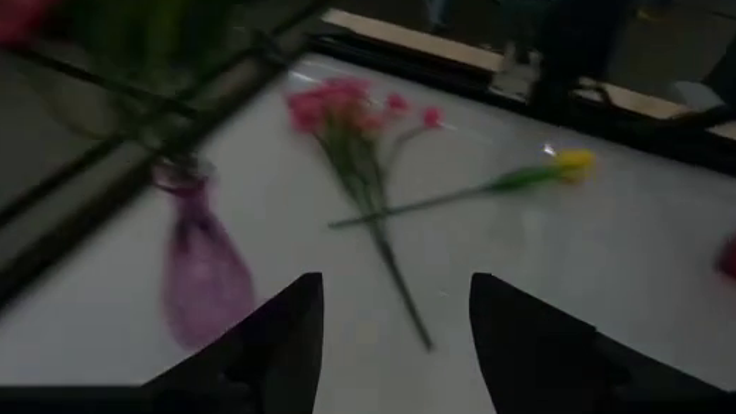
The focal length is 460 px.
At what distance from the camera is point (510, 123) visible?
620mm

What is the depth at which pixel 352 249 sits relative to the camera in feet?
1.394

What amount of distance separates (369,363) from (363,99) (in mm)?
344

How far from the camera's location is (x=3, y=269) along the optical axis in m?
0.350

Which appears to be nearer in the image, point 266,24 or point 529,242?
point 529,242

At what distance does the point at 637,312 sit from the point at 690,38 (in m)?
3.782

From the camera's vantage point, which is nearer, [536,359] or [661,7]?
[536,359]

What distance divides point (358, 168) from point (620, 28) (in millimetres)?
356

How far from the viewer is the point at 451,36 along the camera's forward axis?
272.9 centimetres

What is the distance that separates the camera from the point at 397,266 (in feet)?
1.366

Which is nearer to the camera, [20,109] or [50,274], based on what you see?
[50,274]

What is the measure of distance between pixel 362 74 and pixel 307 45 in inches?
3.98

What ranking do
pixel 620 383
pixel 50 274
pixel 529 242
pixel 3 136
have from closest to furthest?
pixel 620 383, pixel 50 274, pixel 529 242, pixel 3 136

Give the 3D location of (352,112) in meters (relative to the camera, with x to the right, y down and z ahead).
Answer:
(-0.019, -0.113, 0.550)

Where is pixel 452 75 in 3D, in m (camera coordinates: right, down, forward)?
(0.125, -0.193, 0.681)

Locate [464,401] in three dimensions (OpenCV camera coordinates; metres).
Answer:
(0.070, 0.142, 0.331)

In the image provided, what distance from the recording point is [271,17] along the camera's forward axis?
269.9 centimetres

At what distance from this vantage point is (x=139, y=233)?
408 millimetres

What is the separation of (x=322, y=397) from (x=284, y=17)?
2746mm

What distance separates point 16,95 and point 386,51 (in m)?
1.995

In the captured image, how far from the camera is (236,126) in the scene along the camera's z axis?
543mm

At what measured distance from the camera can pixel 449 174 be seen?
524 mm

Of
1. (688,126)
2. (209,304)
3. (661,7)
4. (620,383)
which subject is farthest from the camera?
(661,7)
